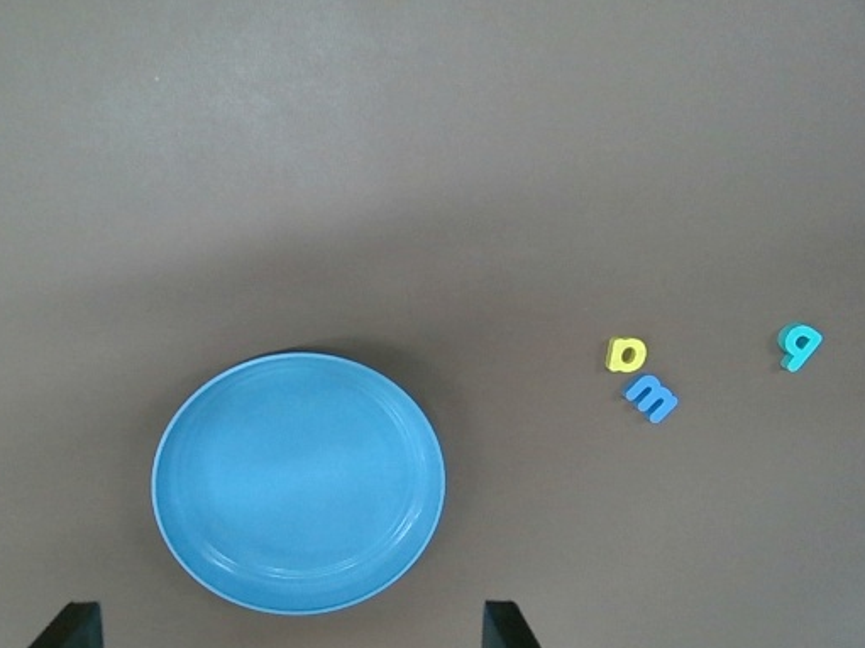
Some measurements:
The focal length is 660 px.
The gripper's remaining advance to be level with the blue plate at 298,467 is 11.6 inches.
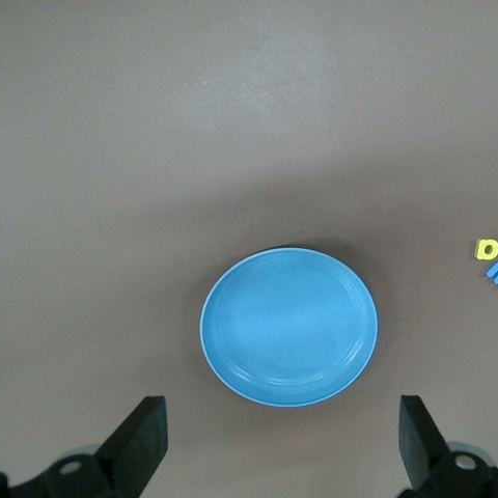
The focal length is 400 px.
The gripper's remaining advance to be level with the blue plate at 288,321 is 11.8 inches.
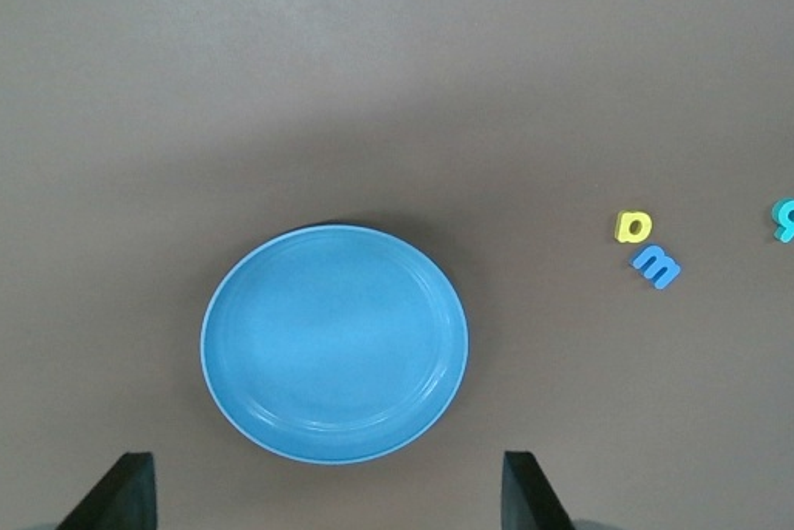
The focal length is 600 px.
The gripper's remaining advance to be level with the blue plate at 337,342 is 11.7 inches.
